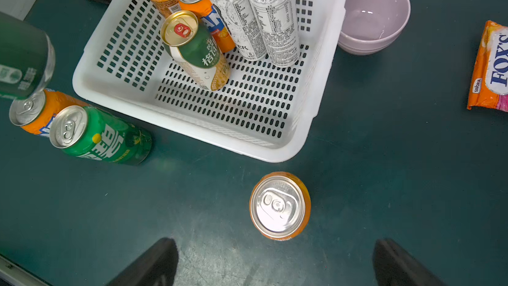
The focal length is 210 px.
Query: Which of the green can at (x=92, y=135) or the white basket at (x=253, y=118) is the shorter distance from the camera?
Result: the green can
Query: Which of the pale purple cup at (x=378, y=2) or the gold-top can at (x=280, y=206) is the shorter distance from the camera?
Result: the gold-top can
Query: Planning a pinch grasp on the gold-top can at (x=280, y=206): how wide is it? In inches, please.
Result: 2.4 inches
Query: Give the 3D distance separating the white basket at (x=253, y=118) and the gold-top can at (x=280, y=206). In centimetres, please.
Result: 18.3 centimetres
